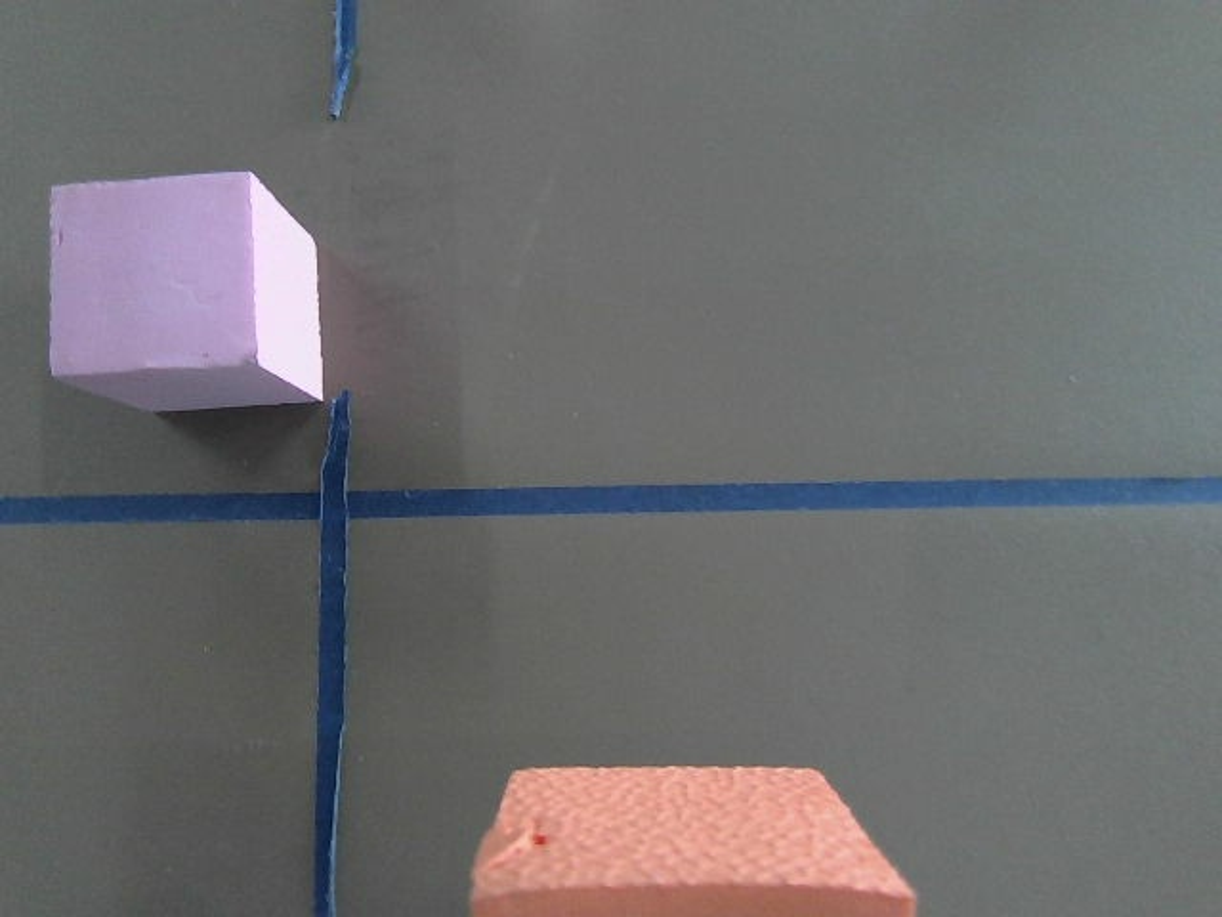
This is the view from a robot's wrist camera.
Q: is the pink block at (184, 276) over 42 millimetres wide
(yes/no)
A: Yes.
Q: Tell me how far into the scene the pink block at (184, 276) sits, measured from the camera. In mm, please.
A: It's about 245 millimetres away.
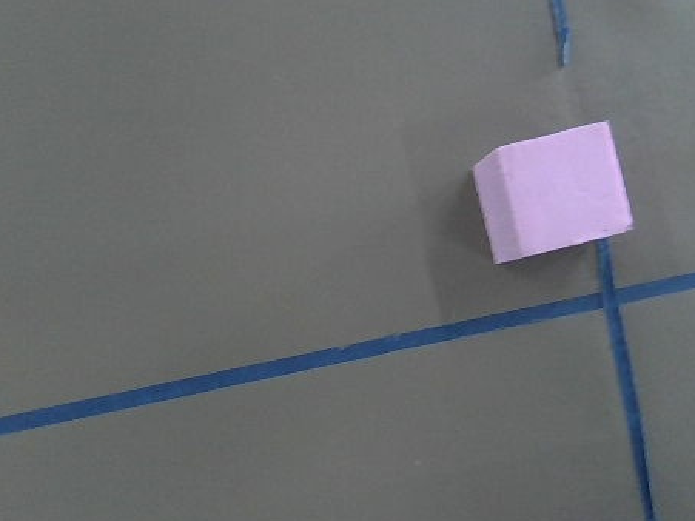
Q: Tell me how far into the scene the pink block at (553, 193) sits, measured from the camera. In mm, please.
A: It's about 388 millimetres away.
